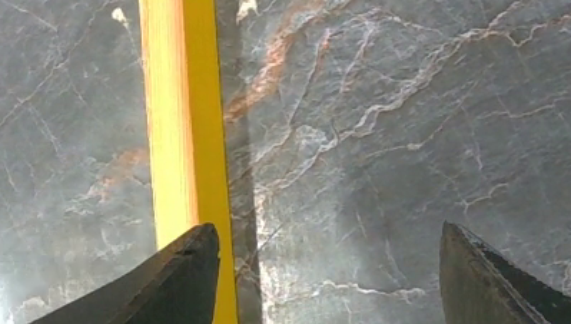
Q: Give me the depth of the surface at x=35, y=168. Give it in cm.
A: 23.1 centimeters, roughly.
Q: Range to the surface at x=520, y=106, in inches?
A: Depth: 6.6 inches.
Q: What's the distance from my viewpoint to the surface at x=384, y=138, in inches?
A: It's about 7.2 inches away.
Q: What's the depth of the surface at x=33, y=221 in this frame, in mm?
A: Maybe 232 millimeters.
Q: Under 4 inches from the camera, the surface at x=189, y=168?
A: No
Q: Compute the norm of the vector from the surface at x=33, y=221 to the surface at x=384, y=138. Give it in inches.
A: It comes to 5.3 inches.
